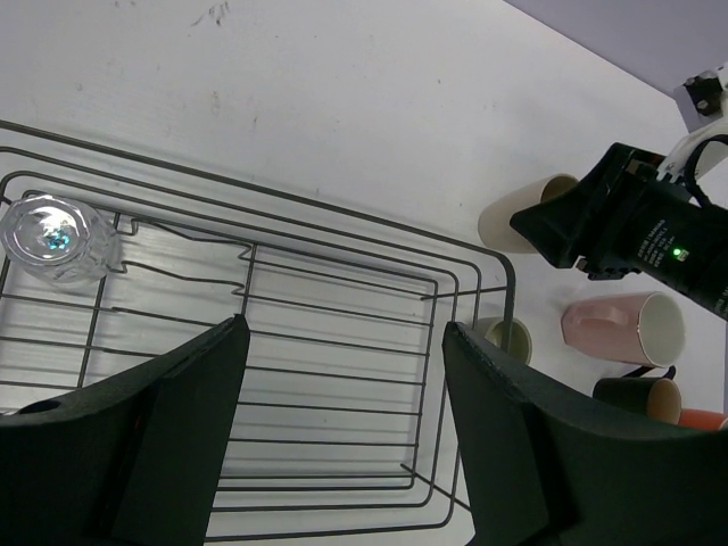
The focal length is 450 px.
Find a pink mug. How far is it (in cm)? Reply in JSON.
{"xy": [638, 329], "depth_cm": 46.0}
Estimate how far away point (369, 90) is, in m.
0.471
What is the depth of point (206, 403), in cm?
11.2
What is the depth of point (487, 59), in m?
0.544
